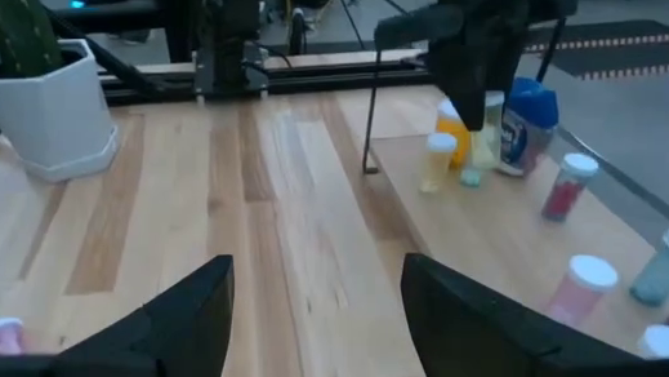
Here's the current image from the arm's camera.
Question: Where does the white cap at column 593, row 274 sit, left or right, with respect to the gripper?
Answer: right

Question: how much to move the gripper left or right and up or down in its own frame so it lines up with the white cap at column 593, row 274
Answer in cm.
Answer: right 18.9, down 8.0

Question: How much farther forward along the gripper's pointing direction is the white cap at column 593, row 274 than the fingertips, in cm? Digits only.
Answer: 13.5

